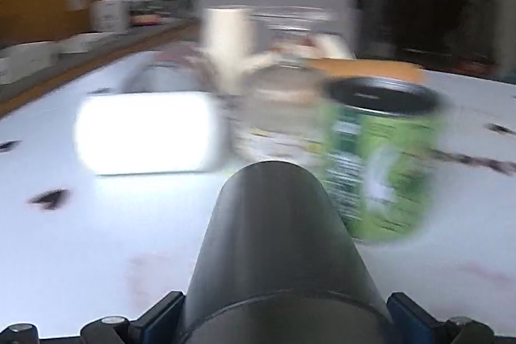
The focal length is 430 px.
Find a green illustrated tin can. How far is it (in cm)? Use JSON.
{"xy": [381, 126], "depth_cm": 20.9}
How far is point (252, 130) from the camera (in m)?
0.287
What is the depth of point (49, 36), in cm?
207.5
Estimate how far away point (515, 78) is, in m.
2.145
